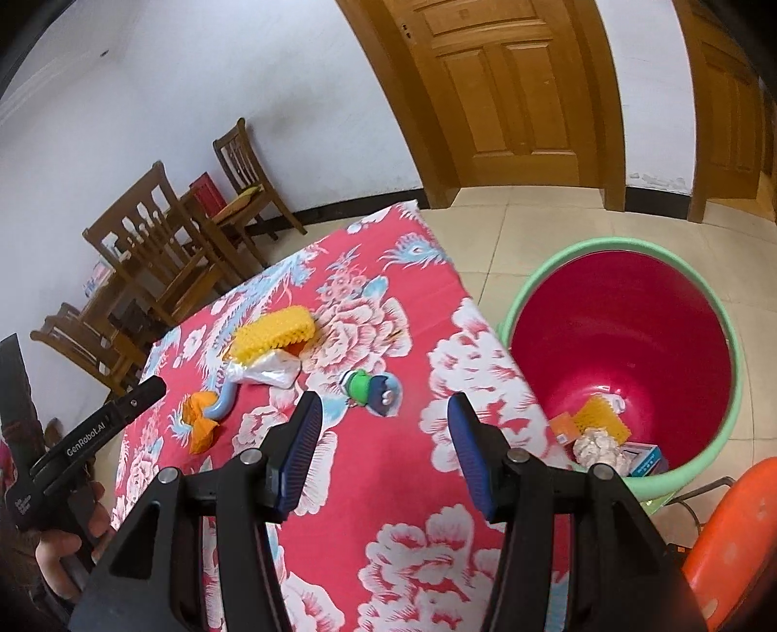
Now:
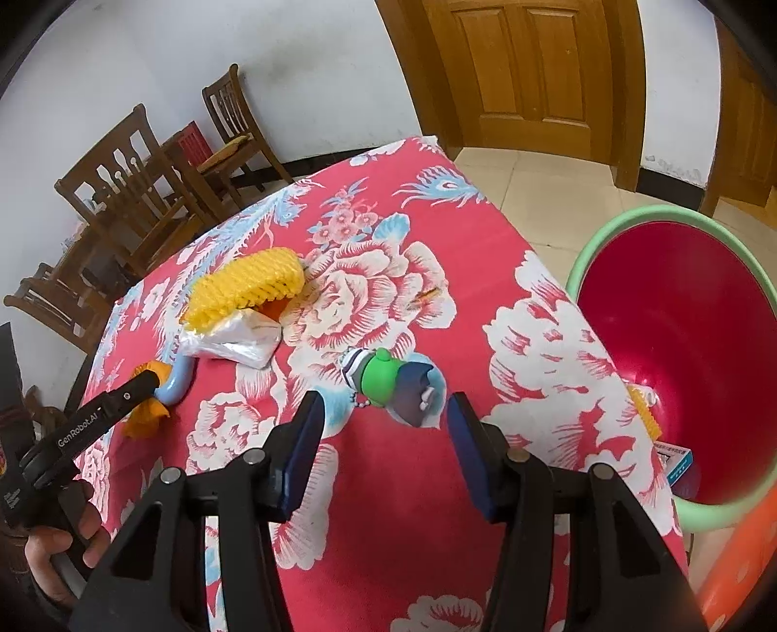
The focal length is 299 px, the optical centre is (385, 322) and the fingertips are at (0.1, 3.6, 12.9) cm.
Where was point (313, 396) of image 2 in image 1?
[310, 398]
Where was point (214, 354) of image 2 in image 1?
[254, 380]
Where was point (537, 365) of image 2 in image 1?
[461, 375]
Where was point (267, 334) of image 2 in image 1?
[291, 365]
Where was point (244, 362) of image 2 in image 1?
[275, 384]
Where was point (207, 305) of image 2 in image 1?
[249, 346]
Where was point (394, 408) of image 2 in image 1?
[370, 406]
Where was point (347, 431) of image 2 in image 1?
[343, 423]
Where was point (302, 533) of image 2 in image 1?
[313, 489]
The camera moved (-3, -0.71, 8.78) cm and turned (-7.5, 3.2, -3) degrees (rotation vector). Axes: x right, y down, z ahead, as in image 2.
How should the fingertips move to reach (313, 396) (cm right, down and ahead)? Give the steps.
In image 1: (310, 398)
Lens distortion: small
Corrected for the turn = (310, 398) rotated by (7.5, -3.2, 3) degrees = (291, 354)
Shift in y = 354 − 396 = -42 px
Pixels from centre = 354 − 322 = 32 px
Depth = (focal length × move down − pixels from centre × move ahead) ÷ shift = (299 × (-0.71) − 32 × 8.78) ÷ (-42) = (-212.29 − 280.96) ÷ (-42) = -493.25 ÷ (-42) = 11.7 cm
Right of the camera ≈ -3.0 cm
Down from the camera ≈ 3.0 cm
Offset = (right, down, depth) − fingertips = (-3.0, 3.0, 11.7) − (0.1, 3.6, 12.9) = (-3.1, -0.6, -1.2) cm
If I closed now, would that point be between the fingertips? maybe
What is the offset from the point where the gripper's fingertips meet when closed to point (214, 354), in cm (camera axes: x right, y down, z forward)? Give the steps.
In image 1: (254, 380)
Lens distortion: too large to triangulate
Depth by eye ≈ 17.5 cm
Right of the camera ≈ -11.4 cm
Down from the camera ≈ 2.1 cm
Offset = (right, down, depth) − fingertips = (-11.4, 2.1, 17.5) − (0.1, 3.6, 12.9) = (-11.5, -1.5, 4.6) cm
If I closed now, would that point be between the fingertips? no
